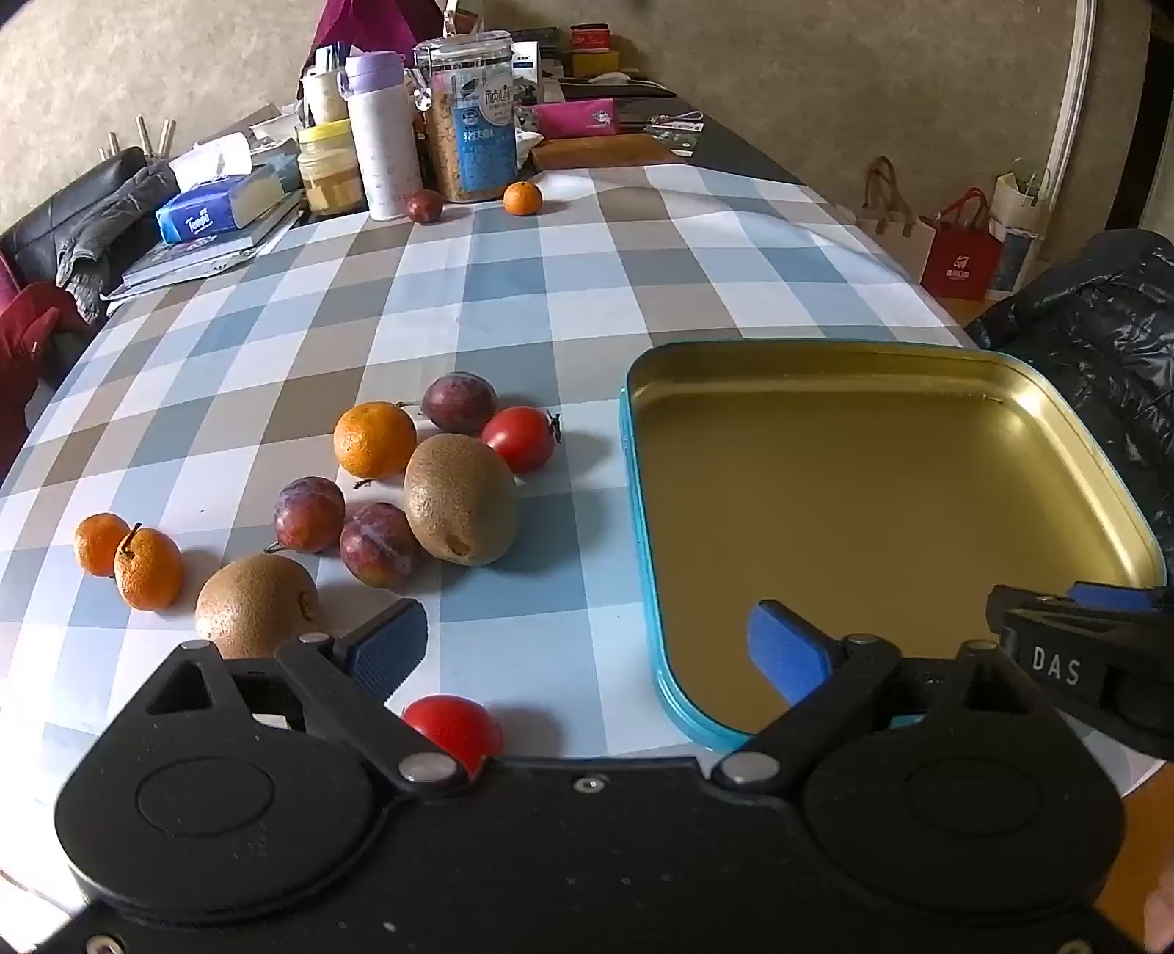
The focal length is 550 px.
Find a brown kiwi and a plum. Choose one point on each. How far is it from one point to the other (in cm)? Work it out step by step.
Brown kiwi: pixel (458, 488), depth ≈ 21.5 cm
Plum: pixel (376, 544), depth ≈ 21.7 cm
Offset in the image plane ≈ 4.4 cm
Depth offset = 21.7 - 21.5 = 0.2 cm
Distance = sqrt(offset in the image plane^2 + depth offset^2) = sqrt(4.4^2 + 0.2^2) = 4.4 cm
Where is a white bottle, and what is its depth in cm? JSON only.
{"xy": [373, 78], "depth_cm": 40.2}
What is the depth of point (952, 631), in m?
0.212
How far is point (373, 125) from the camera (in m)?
0.441
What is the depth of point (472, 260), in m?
0.441
